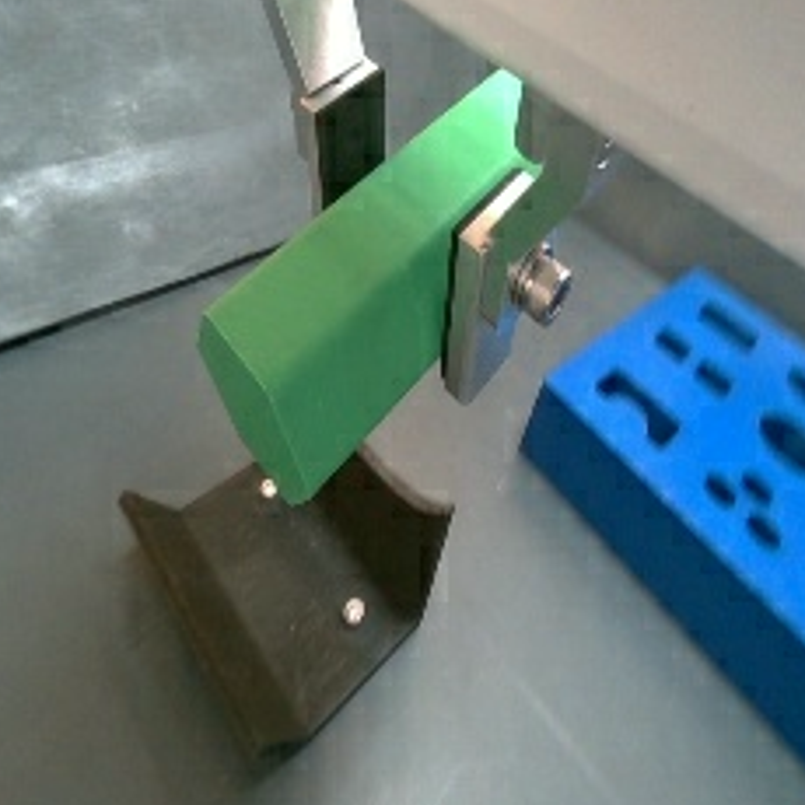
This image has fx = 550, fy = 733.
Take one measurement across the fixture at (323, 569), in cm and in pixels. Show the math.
Physical size: about 12.5 cm
Edge pixels: (182, 636), (454, 508)
Size in pixels = sqrt((454 - 182)^2 + (636 - 508)^2) = 301 px
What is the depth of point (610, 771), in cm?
26.6
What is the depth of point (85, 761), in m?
0.232
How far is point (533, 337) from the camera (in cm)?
46.5
